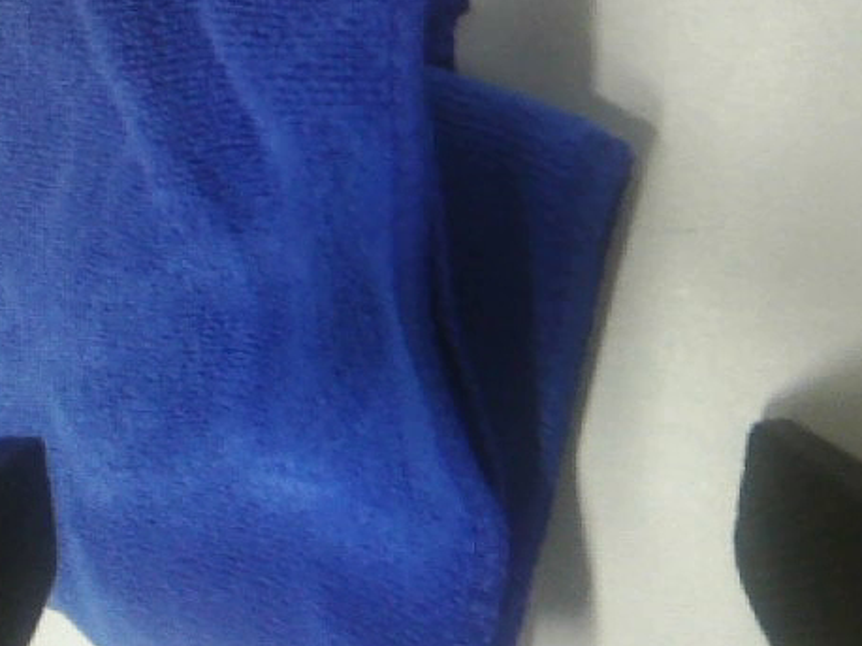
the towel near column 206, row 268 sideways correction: 2.7 cm to the left
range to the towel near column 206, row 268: 14.0 cm
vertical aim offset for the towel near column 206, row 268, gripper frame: 2.0 cm up
